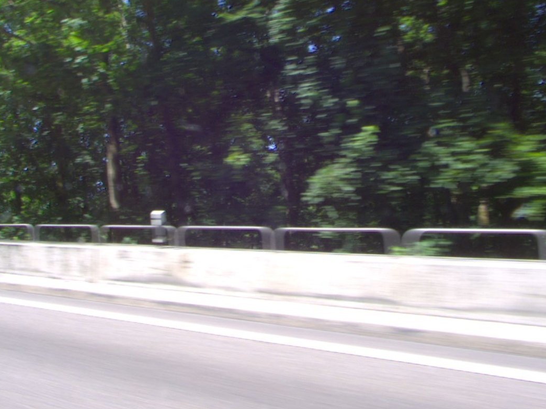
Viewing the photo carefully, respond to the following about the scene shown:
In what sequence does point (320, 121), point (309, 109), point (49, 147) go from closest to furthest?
point (309, 109)
point (320, 121)
point (49, 147)

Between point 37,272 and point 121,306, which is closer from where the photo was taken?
point 121,306

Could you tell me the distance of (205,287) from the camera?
8.69 meters

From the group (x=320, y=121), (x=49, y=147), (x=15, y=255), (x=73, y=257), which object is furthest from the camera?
(x=49, y=147)

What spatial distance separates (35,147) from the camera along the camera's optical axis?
20.1 meters

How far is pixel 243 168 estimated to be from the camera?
44.6 ft

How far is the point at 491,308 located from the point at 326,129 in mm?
6687

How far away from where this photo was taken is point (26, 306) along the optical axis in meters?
8.45

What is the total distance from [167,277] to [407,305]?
167 inches

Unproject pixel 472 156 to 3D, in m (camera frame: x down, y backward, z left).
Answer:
(-0.99, -11.36, -4.27)

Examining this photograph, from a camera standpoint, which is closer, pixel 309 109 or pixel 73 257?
pixel 73 257

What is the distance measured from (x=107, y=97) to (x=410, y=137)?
10007 millimetres

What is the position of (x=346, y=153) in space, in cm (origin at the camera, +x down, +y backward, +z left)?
(-113, -1202, -167)

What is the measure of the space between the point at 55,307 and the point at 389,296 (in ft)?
17.8

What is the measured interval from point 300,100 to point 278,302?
21.2ft

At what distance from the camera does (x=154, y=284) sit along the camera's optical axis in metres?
9.25

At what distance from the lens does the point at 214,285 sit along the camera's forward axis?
8.61 metres

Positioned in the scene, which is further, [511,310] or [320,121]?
[320,121]

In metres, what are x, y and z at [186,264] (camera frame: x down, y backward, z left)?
(1.01, -8.88, 1.52)

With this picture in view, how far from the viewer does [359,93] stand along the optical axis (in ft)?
38.4

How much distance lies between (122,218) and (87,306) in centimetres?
1121

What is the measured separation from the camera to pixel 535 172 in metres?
10.8

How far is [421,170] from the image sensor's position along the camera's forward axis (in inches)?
439
